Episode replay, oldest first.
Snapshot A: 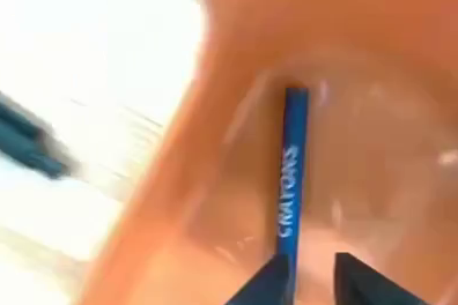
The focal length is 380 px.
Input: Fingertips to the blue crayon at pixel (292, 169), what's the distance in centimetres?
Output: 3.9
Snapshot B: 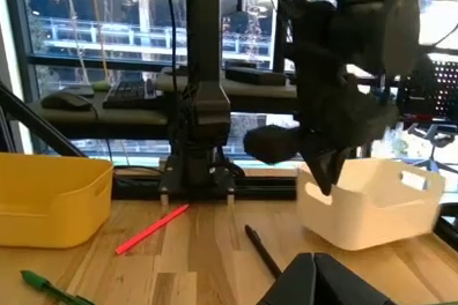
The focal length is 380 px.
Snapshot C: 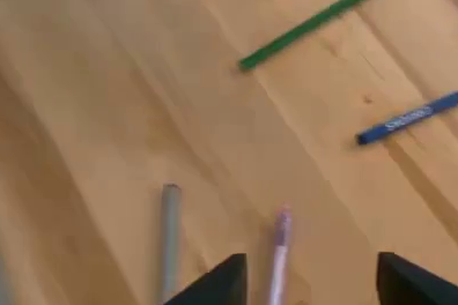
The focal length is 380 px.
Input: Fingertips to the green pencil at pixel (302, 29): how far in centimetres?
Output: 20.5
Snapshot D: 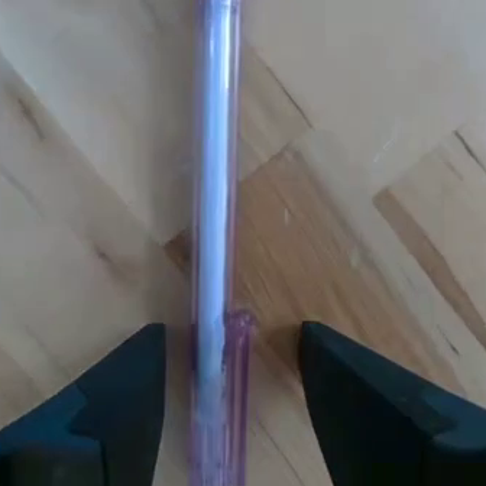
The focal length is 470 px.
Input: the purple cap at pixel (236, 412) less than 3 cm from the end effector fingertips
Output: Yep
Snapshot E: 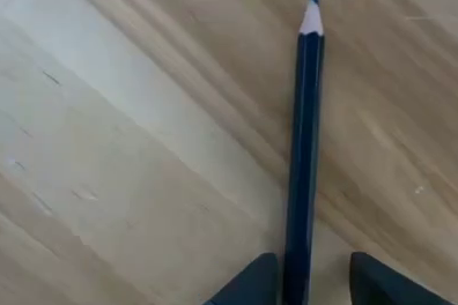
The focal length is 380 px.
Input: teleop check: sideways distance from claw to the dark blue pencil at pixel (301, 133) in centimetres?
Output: left by 0.5
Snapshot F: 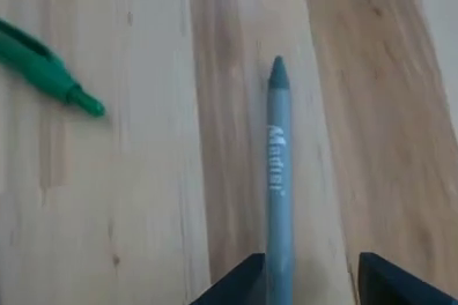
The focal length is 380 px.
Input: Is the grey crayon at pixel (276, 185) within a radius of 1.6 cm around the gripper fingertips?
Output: Nope
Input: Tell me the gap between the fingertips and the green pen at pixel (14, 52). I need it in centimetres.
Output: 12.8
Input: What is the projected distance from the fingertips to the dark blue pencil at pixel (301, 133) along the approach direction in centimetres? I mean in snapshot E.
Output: 1.0
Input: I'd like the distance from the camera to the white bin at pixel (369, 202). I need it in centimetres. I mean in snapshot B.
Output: 46.9
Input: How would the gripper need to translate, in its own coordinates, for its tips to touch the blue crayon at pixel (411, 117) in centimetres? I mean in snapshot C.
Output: right by 7.3, up by 2.3, forward by 15.1
